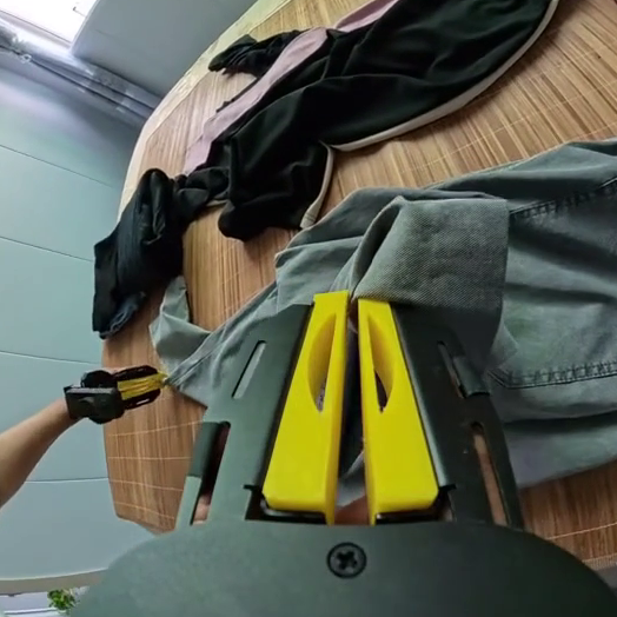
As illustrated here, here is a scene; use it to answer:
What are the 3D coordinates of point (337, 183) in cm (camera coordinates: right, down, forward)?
(4.3, -20.2, 50.8)

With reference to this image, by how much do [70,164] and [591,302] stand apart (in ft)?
8.422

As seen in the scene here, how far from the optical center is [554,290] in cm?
26.0

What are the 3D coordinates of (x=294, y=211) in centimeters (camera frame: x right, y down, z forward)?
(-2.5, -16.2, 54.1)

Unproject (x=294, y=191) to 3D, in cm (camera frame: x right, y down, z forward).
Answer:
(-2.5, -19.2, 52.5)

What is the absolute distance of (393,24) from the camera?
1.395ft

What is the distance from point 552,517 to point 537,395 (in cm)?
13.1

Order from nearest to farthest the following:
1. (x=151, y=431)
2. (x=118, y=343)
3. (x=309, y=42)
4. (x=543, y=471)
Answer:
(x=543, y=471), (x=309, y=42), (x=151, y=431), (x=118, y=343)

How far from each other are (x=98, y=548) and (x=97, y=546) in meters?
0.011

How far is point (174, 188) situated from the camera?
0.841 metres

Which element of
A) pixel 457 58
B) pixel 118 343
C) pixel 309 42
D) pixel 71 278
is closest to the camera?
pixel 457 58

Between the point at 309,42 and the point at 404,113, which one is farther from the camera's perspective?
the point at 309,42

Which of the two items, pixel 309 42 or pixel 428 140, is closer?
pixel 428 140

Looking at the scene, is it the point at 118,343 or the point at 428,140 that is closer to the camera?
the point at 428,140

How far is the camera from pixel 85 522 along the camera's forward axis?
1.256m

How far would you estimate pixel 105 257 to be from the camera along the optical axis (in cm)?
102.7

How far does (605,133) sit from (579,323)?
244 millimetres

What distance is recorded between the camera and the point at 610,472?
0.202 meters

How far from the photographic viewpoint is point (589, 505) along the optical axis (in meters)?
0.205

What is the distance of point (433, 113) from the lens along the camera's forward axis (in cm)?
39.8

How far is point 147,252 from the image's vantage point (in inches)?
28.38

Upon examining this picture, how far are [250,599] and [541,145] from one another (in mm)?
462

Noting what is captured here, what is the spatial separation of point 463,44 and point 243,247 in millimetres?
525
